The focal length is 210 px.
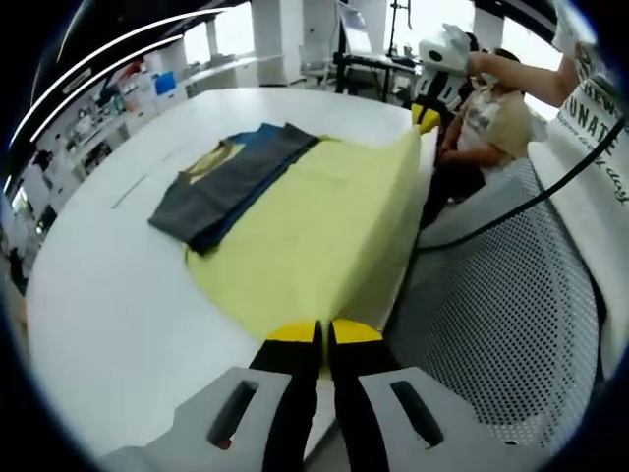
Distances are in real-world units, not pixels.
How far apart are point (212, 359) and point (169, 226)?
196mm

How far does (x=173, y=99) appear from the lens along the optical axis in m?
1.508

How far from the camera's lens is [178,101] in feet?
5.173

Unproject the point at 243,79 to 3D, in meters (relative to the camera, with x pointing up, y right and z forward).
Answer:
(2.153, -1.130, 2.203)

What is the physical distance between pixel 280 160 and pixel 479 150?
886mm

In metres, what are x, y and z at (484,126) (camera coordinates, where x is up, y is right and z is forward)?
(0.472, 0.721, 0.635)

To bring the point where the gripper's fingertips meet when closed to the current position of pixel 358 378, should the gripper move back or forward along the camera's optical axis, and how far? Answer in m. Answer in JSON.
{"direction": "back", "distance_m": 0.066}

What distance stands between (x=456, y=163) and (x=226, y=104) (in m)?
1.023

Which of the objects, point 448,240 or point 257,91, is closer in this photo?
point 448,240

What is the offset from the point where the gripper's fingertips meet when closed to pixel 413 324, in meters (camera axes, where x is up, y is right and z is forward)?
(-0.037, 0.087, 0.044)

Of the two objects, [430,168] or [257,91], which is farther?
[257,91]

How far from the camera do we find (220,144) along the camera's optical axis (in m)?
0.389

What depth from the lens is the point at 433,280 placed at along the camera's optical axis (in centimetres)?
18.2

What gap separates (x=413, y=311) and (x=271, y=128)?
1.415ft

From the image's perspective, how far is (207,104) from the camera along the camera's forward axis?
647 mm

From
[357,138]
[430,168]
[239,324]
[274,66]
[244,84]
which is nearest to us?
[239,324]

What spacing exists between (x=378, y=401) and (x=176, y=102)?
2.702 m

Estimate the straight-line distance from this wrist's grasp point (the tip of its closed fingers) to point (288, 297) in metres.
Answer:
0.085

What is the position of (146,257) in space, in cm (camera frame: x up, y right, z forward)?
(-3.8, -26.1, 22.4)

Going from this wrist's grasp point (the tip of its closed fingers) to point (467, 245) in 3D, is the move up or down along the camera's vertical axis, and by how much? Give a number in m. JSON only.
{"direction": "up", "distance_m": 0.038}

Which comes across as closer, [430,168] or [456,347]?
[456,347]

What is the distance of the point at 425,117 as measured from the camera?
25.8 cm

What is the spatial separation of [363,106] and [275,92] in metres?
0.359

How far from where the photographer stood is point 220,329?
0.177 metres

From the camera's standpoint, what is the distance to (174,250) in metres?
0.233

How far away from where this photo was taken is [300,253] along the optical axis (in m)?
0.231

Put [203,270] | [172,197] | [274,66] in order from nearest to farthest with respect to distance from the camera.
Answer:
[203,270] → [172,197] → [274,66]
